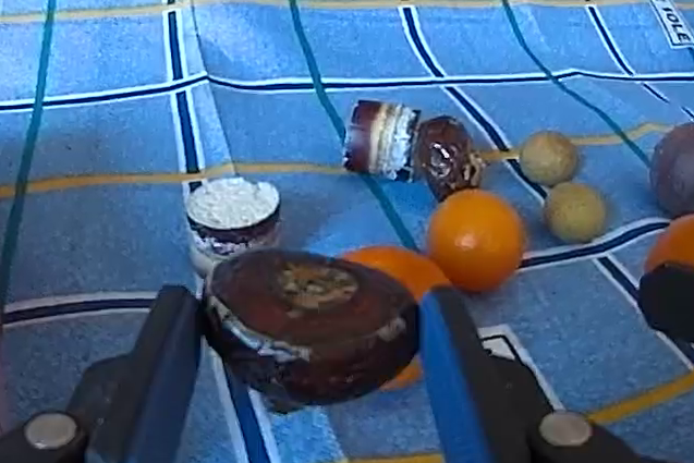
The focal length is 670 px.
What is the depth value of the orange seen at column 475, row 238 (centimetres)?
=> 22 centimetres
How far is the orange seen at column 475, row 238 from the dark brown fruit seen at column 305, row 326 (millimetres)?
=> 126 millimetres
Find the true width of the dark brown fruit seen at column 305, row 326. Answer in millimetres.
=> 37 millimetres
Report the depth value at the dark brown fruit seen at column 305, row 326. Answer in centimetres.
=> 11 centimetres
